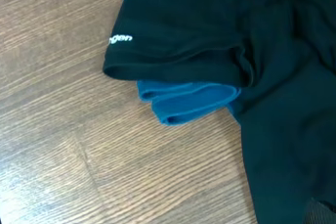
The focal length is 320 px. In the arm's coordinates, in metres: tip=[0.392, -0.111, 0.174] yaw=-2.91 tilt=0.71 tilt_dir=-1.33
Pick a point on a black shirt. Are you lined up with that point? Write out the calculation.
Black shirt: pixel (317, 70)
Going straight down, the gripper lands at: (161, 199)
Gap right in the picture ≈ 0.134 m
Gap up in the picture ≈ 0.106 m
Picture right, in the arm's axes = (cos(yaw), sin(yaw)) = (cos(-2.91), sin(-2.91)) = (-0.973, -0.230)
Picture up, in the arm's axes = (-sin(yaw), cos(yaw)) = (0.230, -0.973)
Move = gap right · picture right + gap up · picture up = 0.134 · (-0.973, -0.230) + 0.106 · (0.230, -0.973) = (-0.106, -0.134) m
Goal = tip + move = (0.392, -0.111) + (-0.106, -0.134) = (0.286, -0.245) m
Length of the move = √((-0.106)² + (-0.134)²) = 0.171 m
Lined up (within 0.02 m)? 0.171 ≥ 0.02, so no
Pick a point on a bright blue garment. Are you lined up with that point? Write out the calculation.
Bright blue garment: pixel (181, 104)
Going straight down, the gripper lands at: (161, 199)
Gap right in the picture ≈ 0.016 m
Gap up in the picture ≈ 0.077 m
Picture right, in the arm's axes = (cos(yaw), sin(yaw)) = (cos(-2.91), sin(-2.91)) = (-0.973, -0.230)
Picture up, in the arm's axes = (-sin(yaw), cos(yaw)) = (0.230, -0.973)
Move = gap right · picture right + gap up · picture up = 0.016 · (-0.973, -0.230) + 0.077 · (0.230, -0.973) = (0.002, -0.079) m
Goal = tip + move = (0.392, -0.111) + (0.002, -0.079) = (0.394, -0.190) m
Length of the move = √(0.002² + (-0.079)²) = 0.079 m
Lined up (within 0.02 m)? 0.079 ≥ 0.02, so no
